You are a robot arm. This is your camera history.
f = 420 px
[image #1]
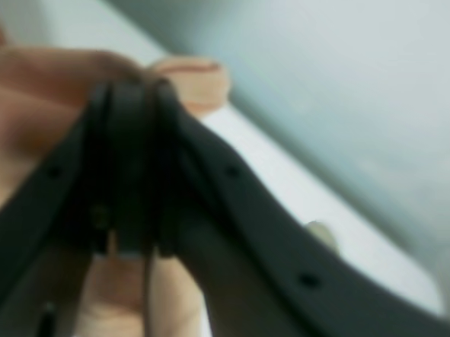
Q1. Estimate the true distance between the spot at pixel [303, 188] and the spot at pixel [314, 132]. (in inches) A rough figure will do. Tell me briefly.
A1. roughly 3in

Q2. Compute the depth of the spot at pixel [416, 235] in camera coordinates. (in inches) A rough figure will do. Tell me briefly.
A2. 26in, roughly.

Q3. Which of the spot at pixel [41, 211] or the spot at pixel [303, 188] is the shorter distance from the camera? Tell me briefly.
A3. The spot at pixel [41, 211], I think.

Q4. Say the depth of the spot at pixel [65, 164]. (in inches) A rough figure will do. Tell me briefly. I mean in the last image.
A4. It's about 3in away.

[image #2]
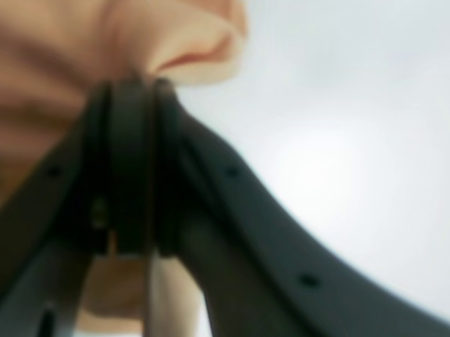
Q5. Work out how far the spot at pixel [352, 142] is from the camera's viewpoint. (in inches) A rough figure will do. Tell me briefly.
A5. It's 8in away.

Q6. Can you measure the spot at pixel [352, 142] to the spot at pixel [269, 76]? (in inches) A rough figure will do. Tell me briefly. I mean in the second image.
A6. That's roughly 2in.

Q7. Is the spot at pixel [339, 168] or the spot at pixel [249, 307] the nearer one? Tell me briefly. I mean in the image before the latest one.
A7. That would be the spot at pixel [249, 307].

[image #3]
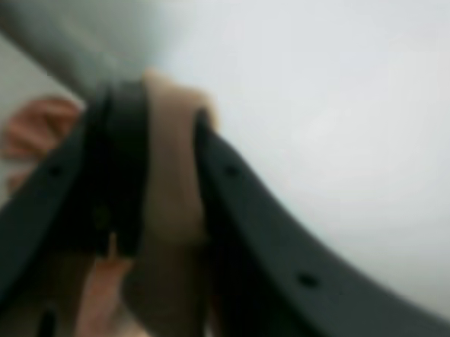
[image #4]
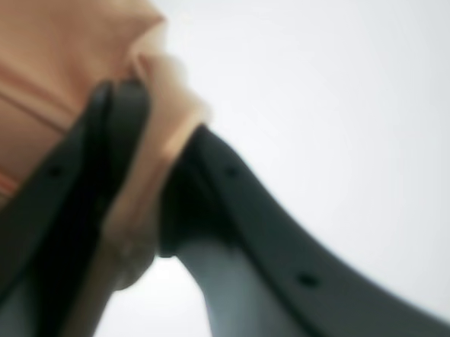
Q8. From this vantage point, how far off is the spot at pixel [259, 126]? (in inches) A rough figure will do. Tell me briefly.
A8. 14in or so.

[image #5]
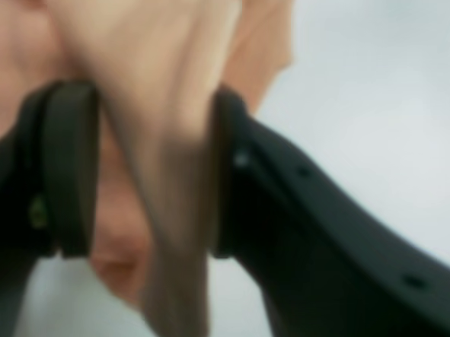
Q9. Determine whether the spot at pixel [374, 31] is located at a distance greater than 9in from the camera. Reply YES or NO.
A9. NO.

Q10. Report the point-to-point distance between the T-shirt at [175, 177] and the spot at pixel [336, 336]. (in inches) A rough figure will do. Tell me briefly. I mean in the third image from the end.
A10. Just about 2in.

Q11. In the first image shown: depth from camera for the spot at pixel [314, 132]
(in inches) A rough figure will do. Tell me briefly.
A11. Somewhere near 23in.

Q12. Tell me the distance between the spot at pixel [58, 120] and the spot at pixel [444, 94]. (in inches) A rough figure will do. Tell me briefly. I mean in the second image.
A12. ~6in

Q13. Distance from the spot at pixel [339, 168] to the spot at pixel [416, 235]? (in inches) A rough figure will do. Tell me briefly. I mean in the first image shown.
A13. Close to 6in.

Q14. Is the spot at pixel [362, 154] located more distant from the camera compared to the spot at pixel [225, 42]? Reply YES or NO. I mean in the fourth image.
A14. YES.

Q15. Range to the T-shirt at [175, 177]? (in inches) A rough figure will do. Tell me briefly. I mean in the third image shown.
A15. 4in from the camera.

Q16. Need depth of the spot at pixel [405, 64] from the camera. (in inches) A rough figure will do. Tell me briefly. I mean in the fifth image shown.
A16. It's roughly 7in from the lens.

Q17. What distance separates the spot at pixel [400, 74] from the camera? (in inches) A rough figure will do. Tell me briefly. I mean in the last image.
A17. About 7in from the camera.

